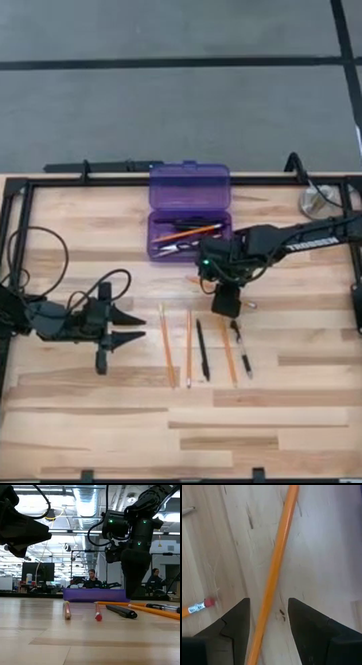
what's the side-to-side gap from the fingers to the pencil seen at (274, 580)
I'd say 5 millimetres right.
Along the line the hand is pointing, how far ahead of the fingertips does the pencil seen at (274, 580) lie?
18 millimetres ahead.
